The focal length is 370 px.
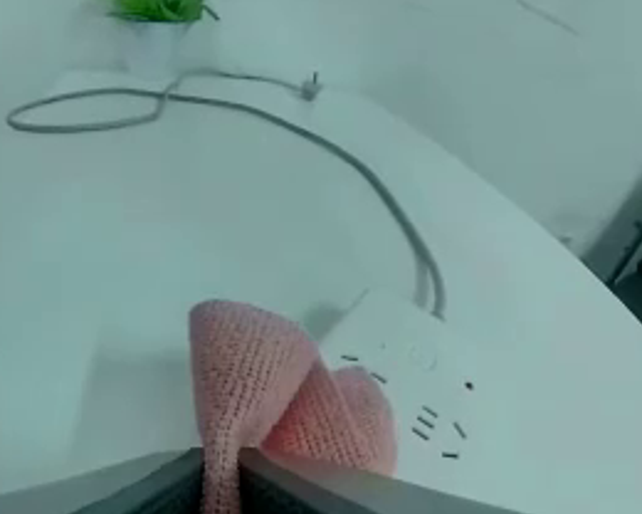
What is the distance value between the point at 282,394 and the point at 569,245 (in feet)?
6.100

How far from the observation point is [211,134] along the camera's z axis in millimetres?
406

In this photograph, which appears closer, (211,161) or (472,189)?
(211,161)

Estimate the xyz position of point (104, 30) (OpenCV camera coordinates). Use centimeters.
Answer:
(-35.8, -40.5, 52.4)

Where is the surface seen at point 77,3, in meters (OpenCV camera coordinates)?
(-0.391, -0.443, 0.479)

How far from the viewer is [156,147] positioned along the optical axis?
34.9 cm

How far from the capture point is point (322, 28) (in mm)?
689

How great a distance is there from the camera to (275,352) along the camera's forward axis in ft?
0.372

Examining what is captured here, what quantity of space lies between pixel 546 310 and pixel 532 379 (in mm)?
94

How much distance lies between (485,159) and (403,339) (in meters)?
1.043

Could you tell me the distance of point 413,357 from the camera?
7.00 inches

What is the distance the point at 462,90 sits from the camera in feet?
2.952

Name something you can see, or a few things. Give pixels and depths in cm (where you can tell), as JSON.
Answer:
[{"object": "pink cloth", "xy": [225, 458], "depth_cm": 9.0}, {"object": "power strip", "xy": [433, 371]}]

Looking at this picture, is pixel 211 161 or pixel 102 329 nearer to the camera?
pixel 102 329

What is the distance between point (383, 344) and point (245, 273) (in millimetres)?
102

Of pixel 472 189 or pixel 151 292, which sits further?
pixel 472 189

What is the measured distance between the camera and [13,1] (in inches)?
16.61

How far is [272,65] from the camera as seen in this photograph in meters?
0.697
